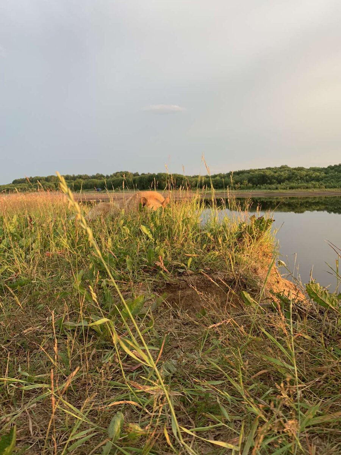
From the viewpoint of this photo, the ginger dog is 2.4 m away.
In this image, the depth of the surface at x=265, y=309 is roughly 1.1 m.
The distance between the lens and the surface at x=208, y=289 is 1.2 m.
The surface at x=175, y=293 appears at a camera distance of 1.2 m.
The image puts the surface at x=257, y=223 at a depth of 1.7 m.
